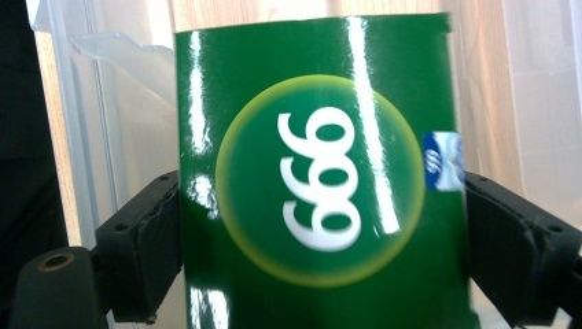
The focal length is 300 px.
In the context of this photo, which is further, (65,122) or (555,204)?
(555,204)

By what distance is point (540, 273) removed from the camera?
63mm

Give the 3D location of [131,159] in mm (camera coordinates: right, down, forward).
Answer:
(-89, -3, 166)

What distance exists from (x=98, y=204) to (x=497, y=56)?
25.6 centimetres

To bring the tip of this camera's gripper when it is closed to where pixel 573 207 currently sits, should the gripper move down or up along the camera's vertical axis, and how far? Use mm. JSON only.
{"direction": "down", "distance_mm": 22}

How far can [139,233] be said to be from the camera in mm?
66

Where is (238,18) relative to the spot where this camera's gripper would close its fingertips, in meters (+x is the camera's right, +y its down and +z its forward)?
(-0.039, -0.091, 0.059)

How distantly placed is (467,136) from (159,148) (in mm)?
185

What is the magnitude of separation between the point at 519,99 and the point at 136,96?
0.771 feet

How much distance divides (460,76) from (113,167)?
21.3 cm

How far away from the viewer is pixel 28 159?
19.1 centimetres

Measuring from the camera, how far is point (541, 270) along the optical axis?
63 mm

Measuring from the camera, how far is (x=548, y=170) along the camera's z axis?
0.193 meters

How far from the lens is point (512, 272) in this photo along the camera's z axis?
69mm

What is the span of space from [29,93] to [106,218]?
0.324 ft

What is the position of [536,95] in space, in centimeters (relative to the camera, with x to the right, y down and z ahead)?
(16.0, -4.5, 19.2)

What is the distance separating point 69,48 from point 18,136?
0.069 metres

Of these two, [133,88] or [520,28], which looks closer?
[133,88]

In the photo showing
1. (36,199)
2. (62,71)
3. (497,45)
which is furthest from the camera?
(36,199)

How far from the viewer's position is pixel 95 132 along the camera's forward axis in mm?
164

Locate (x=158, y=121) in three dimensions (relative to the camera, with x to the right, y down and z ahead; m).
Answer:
(-0.074, -0.024, 0.168)

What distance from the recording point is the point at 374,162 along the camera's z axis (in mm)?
75

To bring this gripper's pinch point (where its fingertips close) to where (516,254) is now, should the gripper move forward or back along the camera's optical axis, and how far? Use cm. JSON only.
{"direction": "back", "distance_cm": 4.5}

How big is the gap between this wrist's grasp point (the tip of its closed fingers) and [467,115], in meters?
0.130

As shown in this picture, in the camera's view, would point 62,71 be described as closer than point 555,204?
Yes

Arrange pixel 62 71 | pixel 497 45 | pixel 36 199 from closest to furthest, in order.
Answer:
pixel 62 71, pixel 497 45, pixel 36 199

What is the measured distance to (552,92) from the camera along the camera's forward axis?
0.194 metres
